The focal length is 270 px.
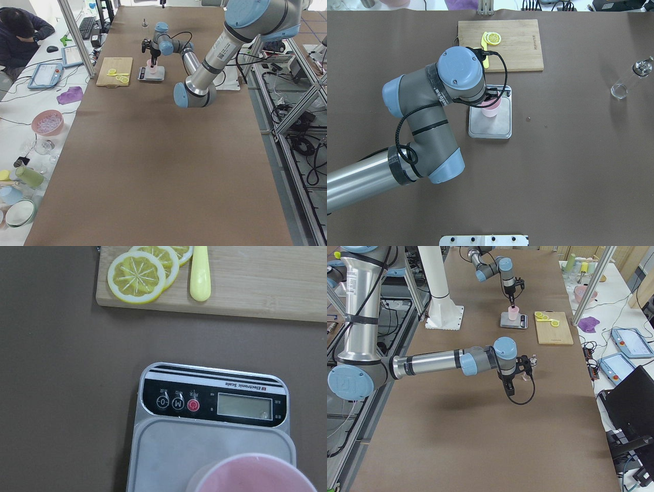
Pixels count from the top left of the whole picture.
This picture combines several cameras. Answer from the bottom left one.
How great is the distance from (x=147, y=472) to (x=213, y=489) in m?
0.055

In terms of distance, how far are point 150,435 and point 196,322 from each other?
136 mm

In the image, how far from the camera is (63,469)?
0.832 feet

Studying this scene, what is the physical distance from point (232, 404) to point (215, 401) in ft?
0.055

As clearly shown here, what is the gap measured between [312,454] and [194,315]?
191 mm

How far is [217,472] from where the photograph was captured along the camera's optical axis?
21.8 centimetres

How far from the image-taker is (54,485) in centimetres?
25.0

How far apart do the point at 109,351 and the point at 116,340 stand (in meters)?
0.015

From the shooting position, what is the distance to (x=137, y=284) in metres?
0.279

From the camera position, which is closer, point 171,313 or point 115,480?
point 115,480

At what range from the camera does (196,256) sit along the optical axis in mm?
294

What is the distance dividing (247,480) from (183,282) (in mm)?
201

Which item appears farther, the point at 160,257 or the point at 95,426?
the point at 160,257

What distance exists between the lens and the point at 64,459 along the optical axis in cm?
25.6

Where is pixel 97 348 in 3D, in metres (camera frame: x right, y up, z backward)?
(-0.069, 0.022, -0.285)

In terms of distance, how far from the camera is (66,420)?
26.5 centimetres

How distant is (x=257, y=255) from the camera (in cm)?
30.9

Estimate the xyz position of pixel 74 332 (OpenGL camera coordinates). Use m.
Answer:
(-0.092, 0.038, -0.287)

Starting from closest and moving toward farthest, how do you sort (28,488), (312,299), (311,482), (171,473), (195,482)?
1. (195,482)
2. (171,473)
3. (28,488)
4. (311,482)
5. (312,299)

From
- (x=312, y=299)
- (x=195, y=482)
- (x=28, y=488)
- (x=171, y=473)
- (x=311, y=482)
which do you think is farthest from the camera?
(x=312, y=299)

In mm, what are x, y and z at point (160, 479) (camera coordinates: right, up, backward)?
(-3, -91, -224)

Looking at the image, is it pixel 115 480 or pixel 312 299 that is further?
pixel 312 299

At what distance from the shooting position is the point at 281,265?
1.013ft
